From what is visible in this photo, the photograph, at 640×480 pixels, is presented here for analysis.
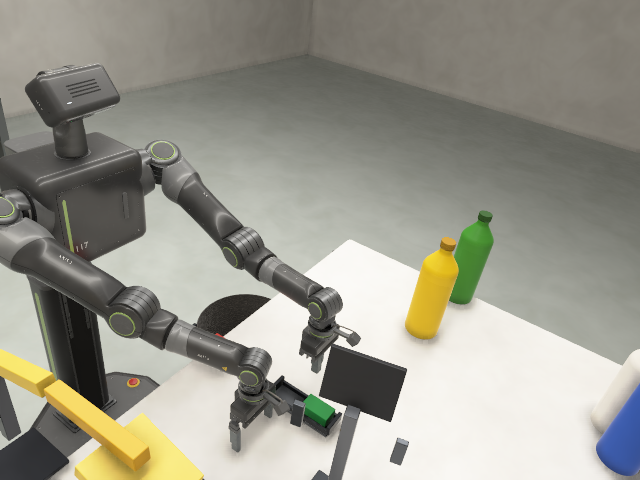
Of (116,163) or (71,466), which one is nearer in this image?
(71,466)

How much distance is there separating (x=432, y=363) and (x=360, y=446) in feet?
1.244

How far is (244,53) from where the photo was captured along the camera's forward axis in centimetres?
681.0

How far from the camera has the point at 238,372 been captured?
106.2cm

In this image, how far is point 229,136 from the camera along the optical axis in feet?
15.889

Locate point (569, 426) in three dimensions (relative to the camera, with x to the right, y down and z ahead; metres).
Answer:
(0.675, 0.505, 1.348)

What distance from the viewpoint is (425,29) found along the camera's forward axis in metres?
6.863

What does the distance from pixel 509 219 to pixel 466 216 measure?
14.95 inches

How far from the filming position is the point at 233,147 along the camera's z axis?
4.640 metres

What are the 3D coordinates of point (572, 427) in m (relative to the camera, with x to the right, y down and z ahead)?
(0.683, 0.507, 1.347)

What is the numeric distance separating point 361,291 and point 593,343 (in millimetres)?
1990

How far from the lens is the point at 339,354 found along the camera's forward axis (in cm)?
89.3

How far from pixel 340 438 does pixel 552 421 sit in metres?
0.756

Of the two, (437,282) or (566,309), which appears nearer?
(437,282)

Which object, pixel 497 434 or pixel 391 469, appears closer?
pixel 391 469

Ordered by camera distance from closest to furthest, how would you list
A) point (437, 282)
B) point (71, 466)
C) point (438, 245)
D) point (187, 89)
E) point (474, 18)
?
1. point (71, 466)
2. point (437, 282)
3. point (438, 245)
4. point (187, 89)
5. point (474, 18)

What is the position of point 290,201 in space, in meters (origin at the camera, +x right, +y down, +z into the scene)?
(-0.232, -0.303, 3.926)

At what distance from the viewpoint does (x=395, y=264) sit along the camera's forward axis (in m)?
1.883

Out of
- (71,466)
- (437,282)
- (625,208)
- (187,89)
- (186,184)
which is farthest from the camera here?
(187,89)

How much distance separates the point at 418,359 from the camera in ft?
4.869

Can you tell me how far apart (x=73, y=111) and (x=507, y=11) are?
6441 millimetres

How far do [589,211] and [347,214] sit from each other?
2.300 meters

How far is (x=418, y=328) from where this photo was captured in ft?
5.035
